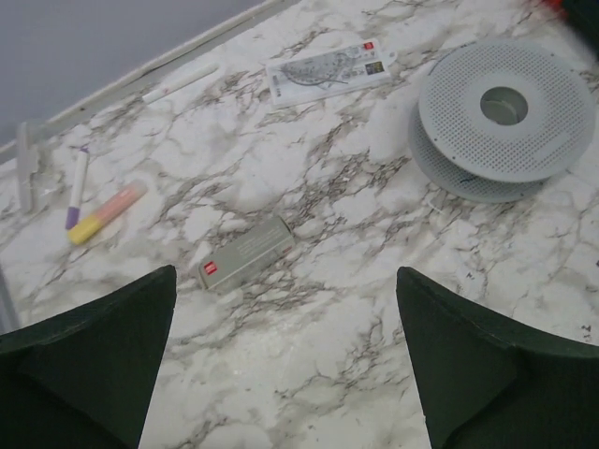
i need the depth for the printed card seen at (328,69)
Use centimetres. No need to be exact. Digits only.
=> 54
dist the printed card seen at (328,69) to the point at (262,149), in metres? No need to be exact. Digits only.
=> 0.16
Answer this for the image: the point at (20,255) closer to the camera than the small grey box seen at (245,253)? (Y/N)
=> N
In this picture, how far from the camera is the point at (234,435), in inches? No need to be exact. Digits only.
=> 16
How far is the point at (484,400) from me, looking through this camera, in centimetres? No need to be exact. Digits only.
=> 8
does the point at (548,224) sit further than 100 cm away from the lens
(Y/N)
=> N
